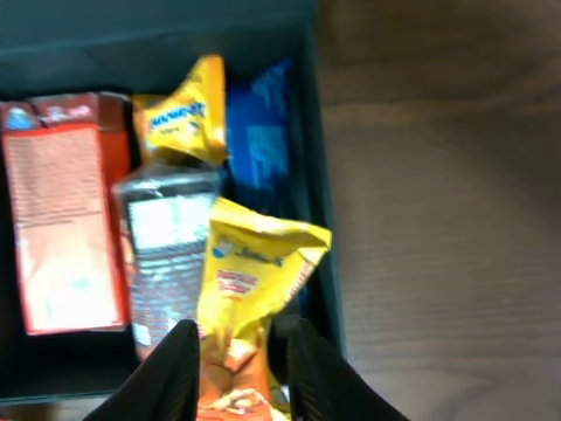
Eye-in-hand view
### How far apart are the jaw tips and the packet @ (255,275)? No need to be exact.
9cm

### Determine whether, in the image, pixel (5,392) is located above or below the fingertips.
below

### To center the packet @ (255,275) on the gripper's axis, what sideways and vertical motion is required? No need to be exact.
right by 1cm and down by 3cm

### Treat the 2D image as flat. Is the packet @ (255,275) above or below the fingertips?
above

